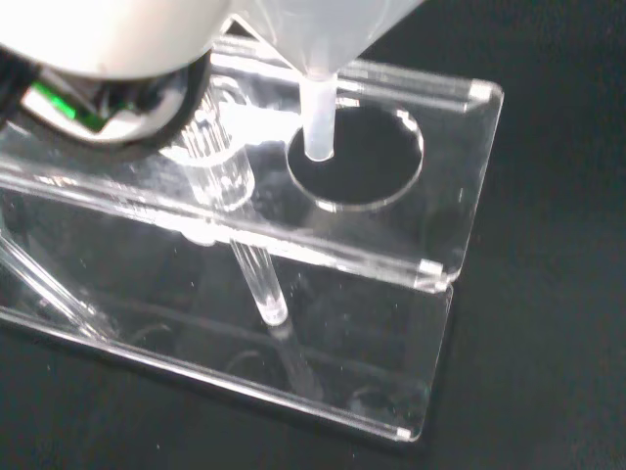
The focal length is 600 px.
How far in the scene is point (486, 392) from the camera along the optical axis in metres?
0.334

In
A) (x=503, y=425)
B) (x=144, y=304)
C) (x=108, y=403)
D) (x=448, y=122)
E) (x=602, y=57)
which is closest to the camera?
(x=448, y=122)

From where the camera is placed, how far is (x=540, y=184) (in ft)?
1.296

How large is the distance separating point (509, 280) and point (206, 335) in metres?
0.187

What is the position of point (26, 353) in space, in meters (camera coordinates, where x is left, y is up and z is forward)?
(0.179, -0.073, 0.374)

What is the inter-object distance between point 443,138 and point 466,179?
0.017 m

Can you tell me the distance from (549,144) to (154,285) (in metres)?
0.281

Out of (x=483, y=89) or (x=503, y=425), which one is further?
(x=503, y=425)

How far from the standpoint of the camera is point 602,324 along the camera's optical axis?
34.6 cm

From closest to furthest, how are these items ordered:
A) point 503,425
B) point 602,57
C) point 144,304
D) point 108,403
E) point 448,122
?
1. point 448,122
2. point 503,425
3. point 108,403
4. point 144,304
5. point 602,57

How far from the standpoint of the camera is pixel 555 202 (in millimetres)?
388

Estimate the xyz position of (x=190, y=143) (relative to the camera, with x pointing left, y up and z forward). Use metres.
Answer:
(0.044, 0.032, 0.208)

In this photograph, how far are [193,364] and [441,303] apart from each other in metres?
0.154

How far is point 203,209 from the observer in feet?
0.652

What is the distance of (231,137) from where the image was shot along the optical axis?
0.209 metres

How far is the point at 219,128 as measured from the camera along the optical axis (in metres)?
0.210

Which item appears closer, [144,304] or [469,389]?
[469,389]

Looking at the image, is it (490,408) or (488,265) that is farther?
(488,265)

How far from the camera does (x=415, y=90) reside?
0.201m

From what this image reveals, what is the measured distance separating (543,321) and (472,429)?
0.077 meters

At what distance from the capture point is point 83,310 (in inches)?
15.13

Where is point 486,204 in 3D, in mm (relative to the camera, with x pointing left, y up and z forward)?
(-112, 21, 393)

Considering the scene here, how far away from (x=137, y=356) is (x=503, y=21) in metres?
0.366
